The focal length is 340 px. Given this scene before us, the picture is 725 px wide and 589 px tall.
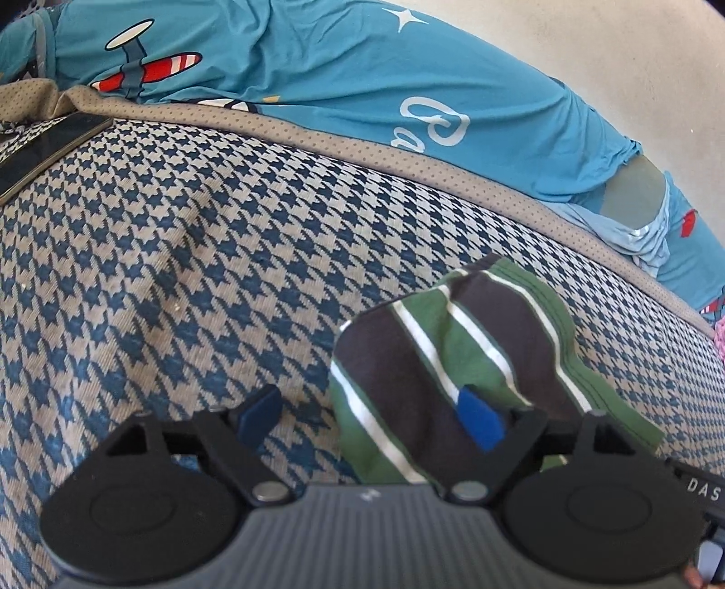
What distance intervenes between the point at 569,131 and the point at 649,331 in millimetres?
266

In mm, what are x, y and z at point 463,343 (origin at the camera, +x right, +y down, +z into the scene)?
(46, 15, 161)

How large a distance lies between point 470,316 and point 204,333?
0.139 m

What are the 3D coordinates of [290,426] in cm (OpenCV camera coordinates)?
(-3.8, 5.4, 15.2)

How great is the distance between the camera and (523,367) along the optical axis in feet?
0.537

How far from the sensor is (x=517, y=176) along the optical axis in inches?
13.48

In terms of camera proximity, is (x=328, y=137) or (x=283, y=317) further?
(x=328, y=137)

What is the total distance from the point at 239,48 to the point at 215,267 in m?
0.259

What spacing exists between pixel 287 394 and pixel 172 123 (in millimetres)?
308

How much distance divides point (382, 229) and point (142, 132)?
261mm

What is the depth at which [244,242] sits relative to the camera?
20.8 centimetres

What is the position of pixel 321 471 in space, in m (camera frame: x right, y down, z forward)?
(-0.023, 0.074, 0.143)

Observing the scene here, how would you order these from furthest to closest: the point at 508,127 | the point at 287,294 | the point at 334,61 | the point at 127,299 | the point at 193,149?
the point at 508,127 → the point at 334,61 → the point at 193,149 → the point at 287,294 → the point at 127,299

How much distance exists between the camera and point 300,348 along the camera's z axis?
179mm

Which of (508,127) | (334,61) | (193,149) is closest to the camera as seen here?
(193,149)

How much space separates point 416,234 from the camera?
0.873ft

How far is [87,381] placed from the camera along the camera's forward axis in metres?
0.117

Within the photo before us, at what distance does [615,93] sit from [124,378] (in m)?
0.627

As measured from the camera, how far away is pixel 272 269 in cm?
20.3

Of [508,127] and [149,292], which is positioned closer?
[149,292]

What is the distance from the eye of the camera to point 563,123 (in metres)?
0.305

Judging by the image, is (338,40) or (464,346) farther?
(338,40)

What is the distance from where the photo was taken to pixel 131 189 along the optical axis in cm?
19.9
